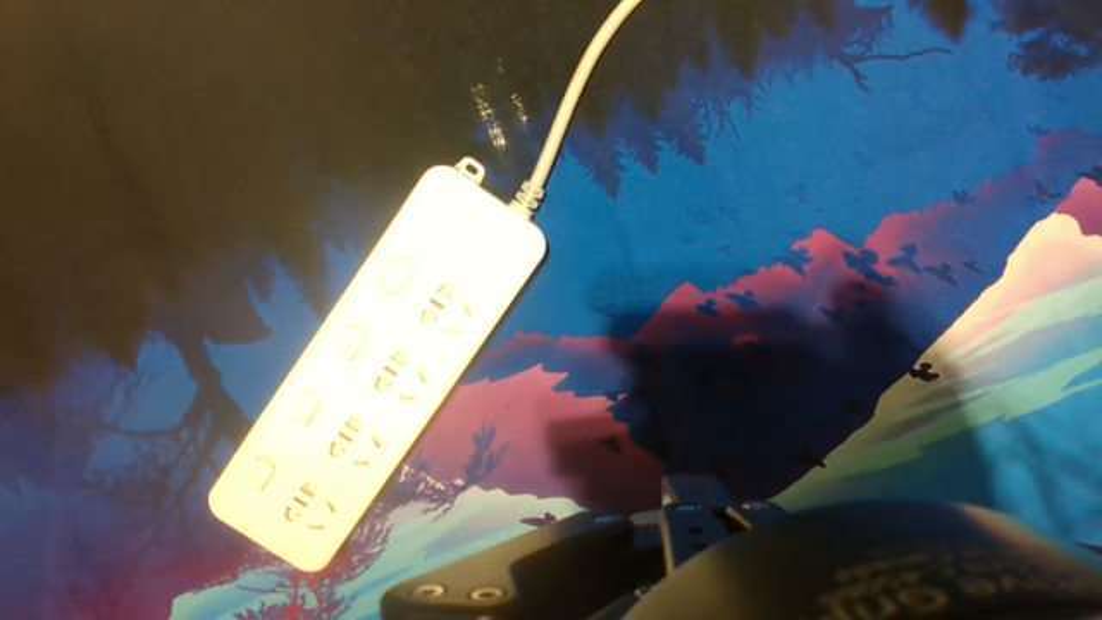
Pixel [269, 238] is 0 cm above the tabletop.
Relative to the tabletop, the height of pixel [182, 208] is 0 cm.
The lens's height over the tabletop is 42 cm.
